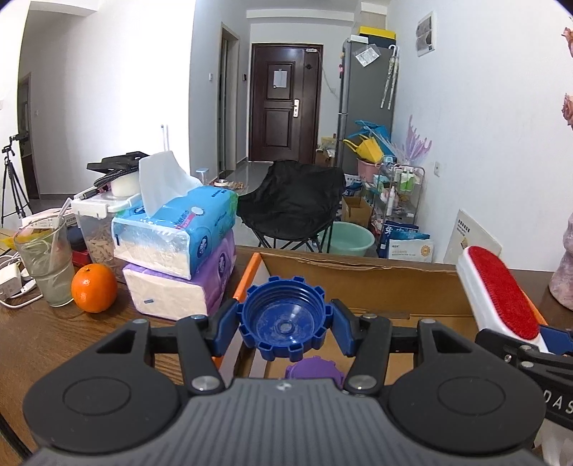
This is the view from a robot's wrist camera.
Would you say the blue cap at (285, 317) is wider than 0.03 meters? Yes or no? yes
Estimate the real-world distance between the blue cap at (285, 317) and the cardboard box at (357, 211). 1.954 meters
